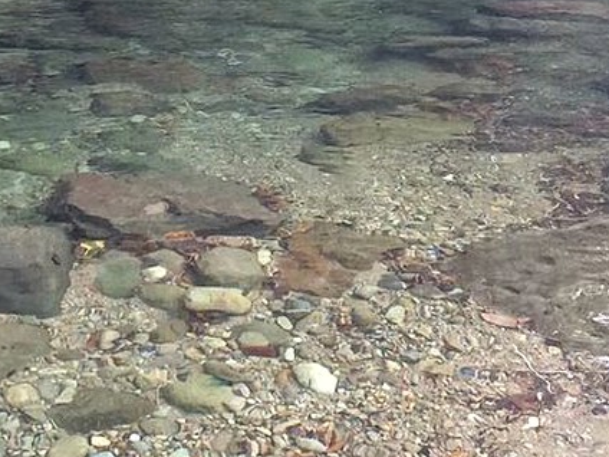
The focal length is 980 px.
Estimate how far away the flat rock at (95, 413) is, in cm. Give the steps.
Opposite edges: (51, 417), (149, 400)
Real size ≈ 27.2 cm
Apparent size = sqrt((149 - 51)^2 + (417 - 400)^2) = 99 px
Distance from the camera = focal length * real size / apparent size = 980 * 27.2 / 99 = 269.3 cm
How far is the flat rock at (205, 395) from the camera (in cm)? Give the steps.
Opposite edges: (163, 398), (240, 398)
Real size ≈ 21.7 cm
Apparent size = 240 - 163 = 77 px
Distance from the camera = focal length * real size / apparent size = 980 * 21.7 / 77 = 276.2 cm
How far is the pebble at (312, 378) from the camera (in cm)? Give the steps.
Opposite edges: (292, 366), (337, 387)
Real size ≈ 14.2 cm
Apparent size = sqrt((337 - 292)^2 + (387 - 366)^2) = 50 px
Distance from the camera = focal length * real size / apparent size = 980 * 14.2 / 50 = 278.3 cm
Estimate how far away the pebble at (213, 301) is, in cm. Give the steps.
Opposite edges: (183, 299), (251, 303)
Real size ≈ 22.7 cm
Apparent size = sqrt((251 - 183)^2 + (303 - 299)^2) = 68 px
Distance from the camera = focal length * real size / apparent size = 980 * 22.7 / 68 = 327.1 cm
